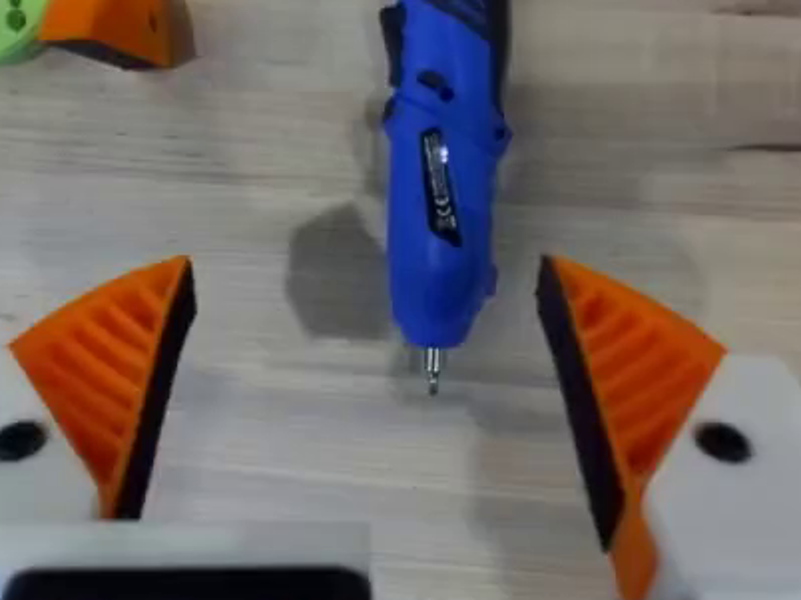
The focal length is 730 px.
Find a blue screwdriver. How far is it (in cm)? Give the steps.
Pixel: (443, 22)
Opposite edges: (391, 145), (507, 145)
Size in pixels = 507 - 391 = 116 px
True size: about 5.0 cm
Depth = focal length * true size / size in pixels = 730 * 5.0 / 116 = 31.5 cm
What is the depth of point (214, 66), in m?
0.351
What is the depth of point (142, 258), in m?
0.365
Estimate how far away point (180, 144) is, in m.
0.357
